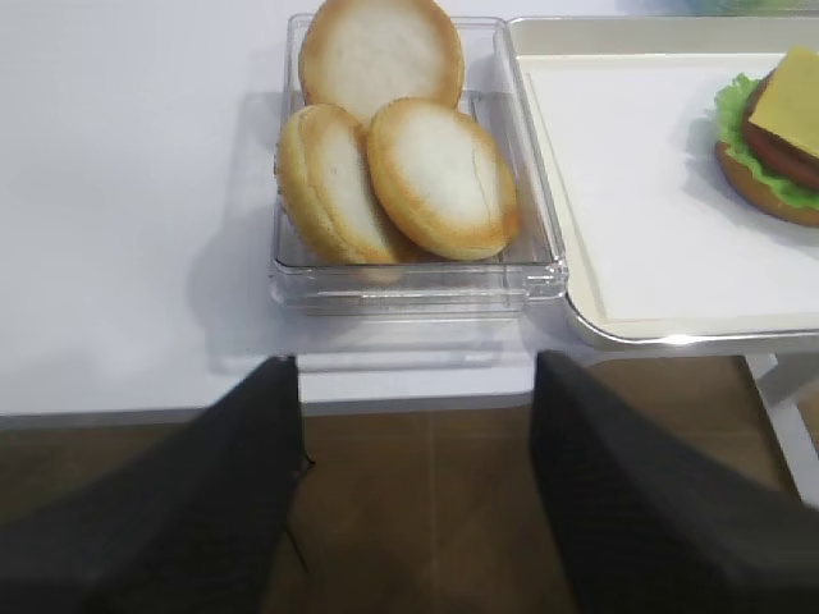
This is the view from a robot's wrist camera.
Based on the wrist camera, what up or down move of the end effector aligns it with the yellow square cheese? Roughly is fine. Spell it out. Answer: Up by twenty-seven millimetres.
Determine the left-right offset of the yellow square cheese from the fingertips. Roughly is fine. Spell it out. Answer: Right by two hundred fourteen millimetres.
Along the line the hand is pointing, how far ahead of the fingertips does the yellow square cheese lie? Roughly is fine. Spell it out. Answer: Two hundred sixty-four millimetres.
